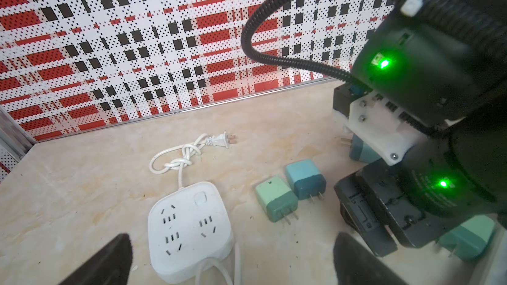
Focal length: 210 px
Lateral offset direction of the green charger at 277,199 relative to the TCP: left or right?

right

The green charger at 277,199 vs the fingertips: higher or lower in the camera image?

higher

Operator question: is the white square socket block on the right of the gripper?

no

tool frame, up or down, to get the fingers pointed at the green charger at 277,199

down

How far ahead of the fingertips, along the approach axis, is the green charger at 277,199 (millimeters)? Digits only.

136

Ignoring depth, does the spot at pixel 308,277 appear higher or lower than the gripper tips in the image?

lower

